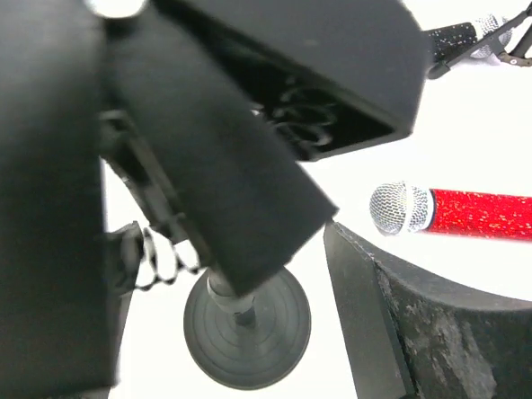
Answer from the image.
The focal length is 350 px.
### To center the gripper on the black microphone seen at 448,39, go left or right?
The black microphone seen at 448,39? right.

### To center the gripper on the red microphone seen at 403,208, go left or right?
The red microphone seen at 403,208? right.

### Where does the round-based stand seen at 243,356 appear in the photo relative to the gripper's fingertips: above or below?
In the photo, the round-based stand seen at 243,356 is below the gripper's fingertips.

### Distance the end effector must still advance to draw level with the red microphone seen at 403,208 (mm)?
About 93 millimetres, forward only.

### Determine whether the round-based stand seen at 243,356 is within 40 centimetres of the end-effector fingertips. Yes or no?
yes

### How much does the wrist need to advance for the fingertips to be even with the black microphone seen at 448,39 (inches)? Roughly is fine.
That'd be 12 inches.

